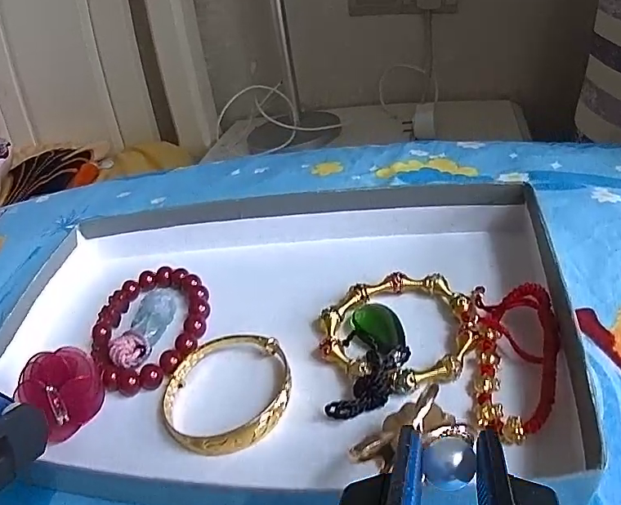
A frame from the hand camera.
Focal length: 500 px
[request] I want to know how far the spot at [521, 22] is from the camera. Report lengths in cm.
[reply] About 71.3 centimetres
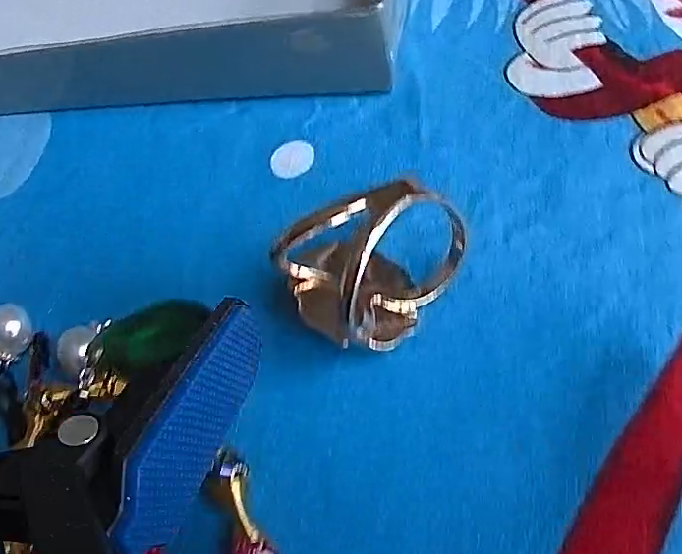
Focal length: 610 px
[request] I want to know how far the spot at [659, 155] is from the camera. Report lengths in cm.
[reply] About 14.5 centimetres
